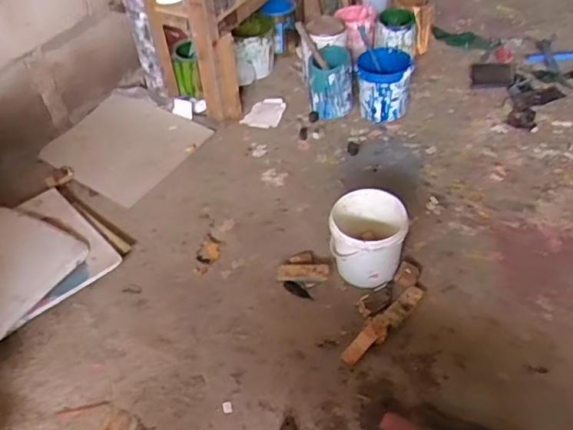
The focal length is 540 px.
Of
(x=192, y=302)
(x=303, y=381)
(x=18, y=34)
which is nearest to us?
(x=303, y=381)

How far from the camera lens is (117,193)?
42.56 inches

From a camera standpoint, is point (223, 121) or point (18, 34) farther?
point (223, 121)

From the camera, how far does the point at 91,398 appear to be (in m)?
0.811

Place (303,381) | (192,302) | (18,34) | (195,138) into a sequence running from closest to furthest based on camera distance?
(303,381) → (192,302) → (18,34) → (195,138)

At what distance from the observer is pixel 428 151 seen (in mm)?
1096

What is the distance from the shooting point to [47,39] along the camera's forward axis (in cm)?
108.0

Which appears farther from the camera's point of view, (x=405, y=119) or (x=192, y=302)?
(x=405, y=119)

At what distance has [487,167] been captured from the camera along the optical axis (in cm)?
104.8

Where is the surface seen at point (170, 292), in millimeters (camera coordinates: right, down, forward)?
(-197, 132, 929)

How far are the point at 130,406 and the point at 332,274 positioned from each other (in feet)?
1.249

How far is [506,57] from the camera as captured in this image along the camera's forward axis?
50.66 inches

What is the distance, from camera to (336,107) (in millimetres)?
1169

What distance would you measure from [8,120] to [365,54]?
2.417ft

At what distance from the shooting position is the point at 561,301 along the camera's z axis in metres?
0.853

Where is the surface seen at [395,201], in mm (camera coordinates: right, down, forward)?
(174, -22, 871)

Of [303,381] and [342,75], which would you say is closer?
[303,381]

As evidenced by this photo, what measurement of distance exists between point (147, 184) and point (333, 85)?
434 mm

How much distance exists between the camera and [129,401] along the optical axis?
2.628ft

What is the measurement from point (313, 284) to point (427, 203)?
0.276 metres

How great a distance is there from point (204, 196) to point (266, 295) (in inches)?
10.36

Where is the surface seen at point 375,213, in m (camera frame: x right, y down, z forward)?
(0.149, -0.003, 0.905)

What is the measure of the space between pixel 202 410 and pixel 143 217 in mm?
404
